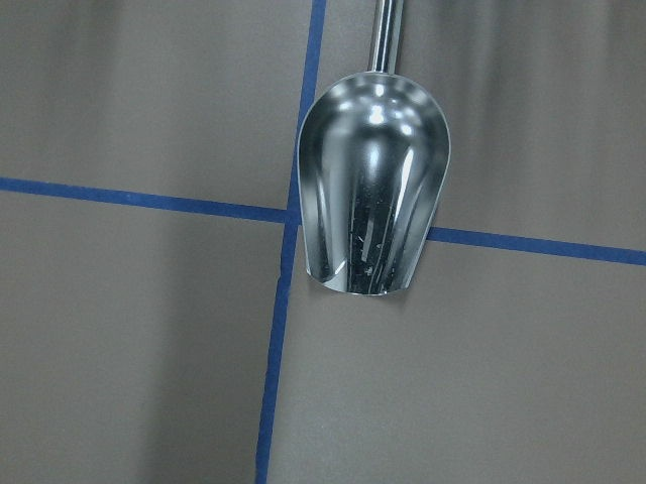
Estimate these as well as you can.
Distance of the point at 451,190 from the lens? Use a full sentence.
From the lens, the point at 451,190 is about 33.5 cm away.
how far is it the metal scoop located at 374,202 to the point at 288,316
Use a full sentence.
Between the metal scoop located at 374,202 and the point at 288,316, the distance is 10.6 cm.
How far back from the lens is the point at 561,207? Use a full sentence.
The distance between the lens and the point at 561,207 is 32.9 cm.
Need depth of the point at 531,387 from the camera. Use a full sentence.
The range from the camera to the point at 531,387 is 32.9 cm.
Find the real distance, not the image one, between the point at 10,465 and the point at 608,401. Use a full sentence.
Measured in 3D, the distance from the point at 10,465 to the point at 608,401 is 44.1 cm.
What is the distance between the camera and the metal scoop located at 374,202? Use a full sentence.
The metal scoop located at 374,202 is at a depth of 30.6 cm.
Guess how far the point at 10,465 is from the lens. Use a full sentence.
The z-distance from the camera to the point at 10,465 is 35.1 cm.
